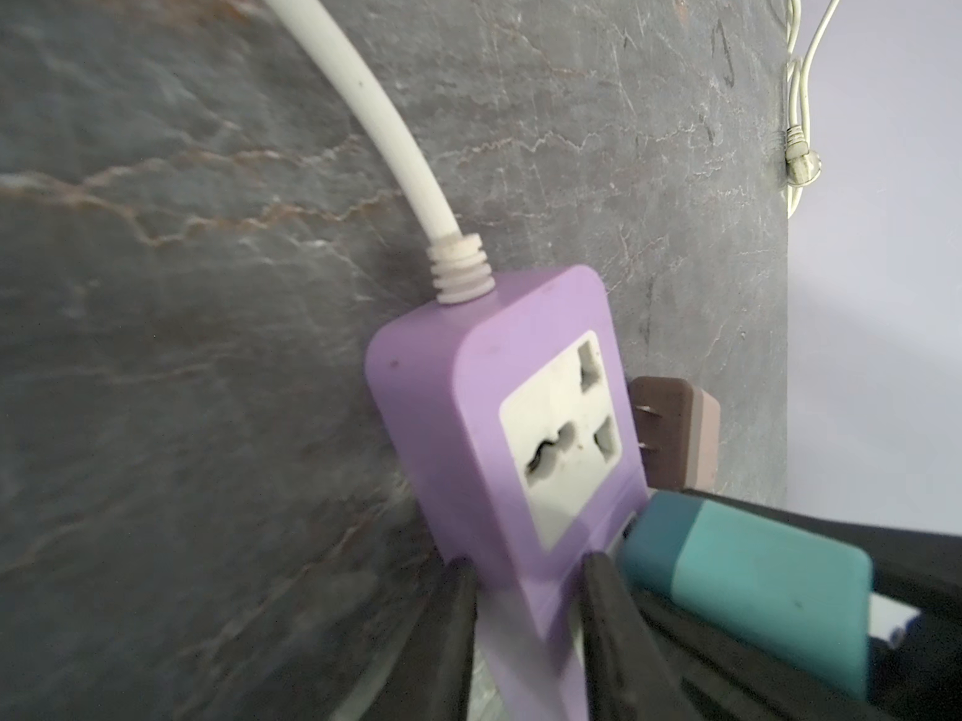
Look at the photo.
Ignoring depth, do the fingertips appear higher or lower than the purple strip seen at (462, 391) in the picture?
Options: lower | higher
lower
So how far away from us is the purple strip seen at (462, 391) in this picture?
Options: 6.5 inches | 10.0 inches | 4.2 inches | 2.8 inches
2.8 inches
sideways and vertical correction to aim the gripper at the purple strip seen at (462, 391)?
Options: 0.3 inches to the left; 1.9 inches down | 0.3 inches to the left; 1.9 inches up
0.3 inches to the left; 1.9 inches up
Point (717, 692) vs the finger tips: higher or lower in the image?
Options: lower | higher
lower
